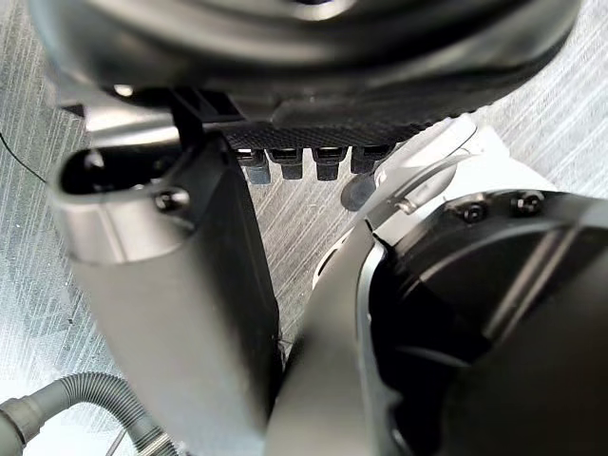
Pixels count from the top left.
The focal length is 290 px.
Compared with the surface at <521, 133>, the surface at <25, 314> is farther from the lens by 49.1 centimeters.
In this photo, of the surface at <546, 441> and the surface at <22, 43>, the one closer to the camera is the surface at <546, 441>.
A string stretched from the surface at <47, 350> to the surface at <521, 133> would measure 161.0 centimeters.
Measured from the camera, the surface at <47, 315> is 100.7 centimeters away.
